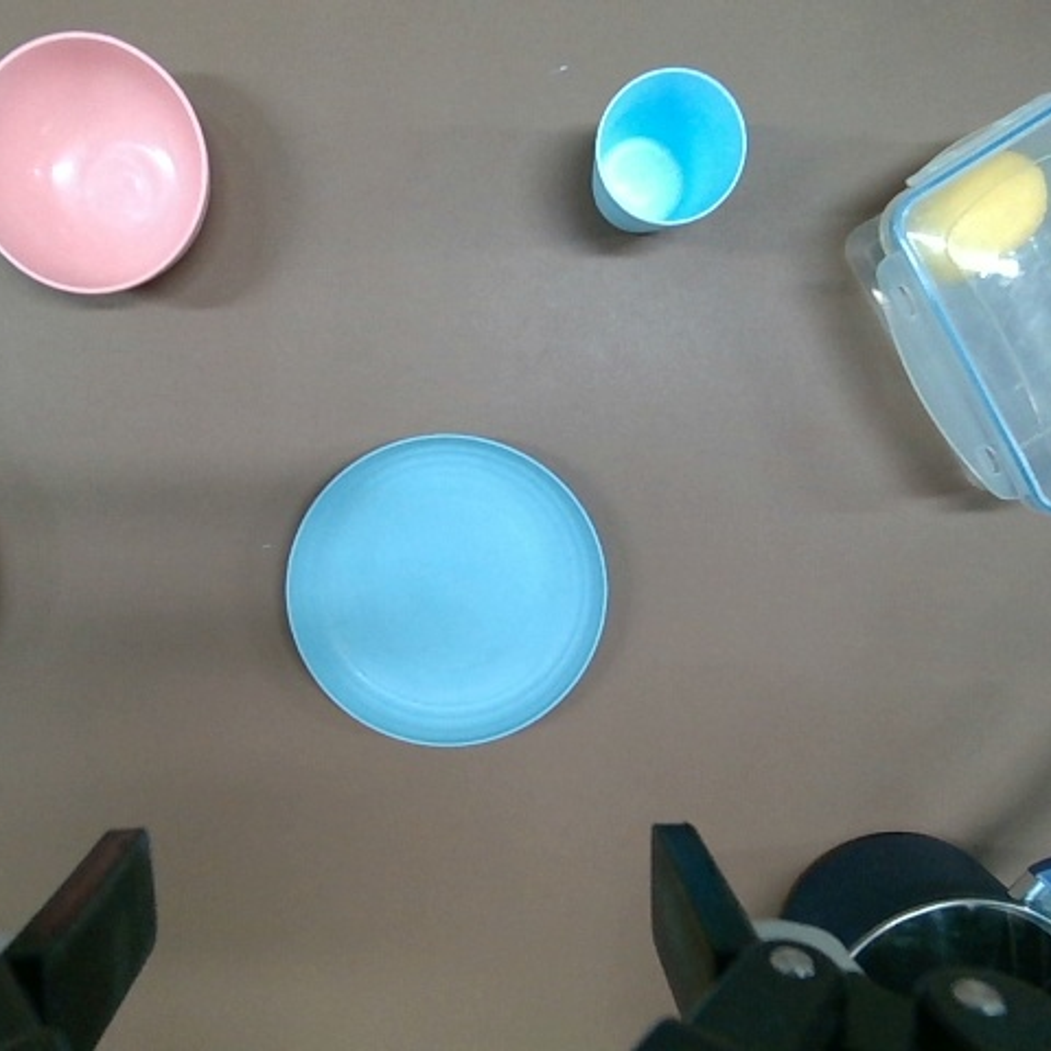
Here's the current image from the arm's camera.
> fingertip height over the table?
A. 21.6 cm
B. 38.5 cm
B
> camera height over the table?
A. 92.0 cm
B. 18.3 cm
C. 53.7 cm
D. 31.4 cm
C
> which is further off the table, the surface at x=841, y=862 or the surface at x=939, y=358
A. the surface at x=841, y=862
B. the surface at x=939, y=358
B
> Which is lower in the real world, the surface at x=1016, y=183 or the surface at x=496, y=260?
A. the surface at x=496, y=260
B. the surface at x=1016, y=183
A
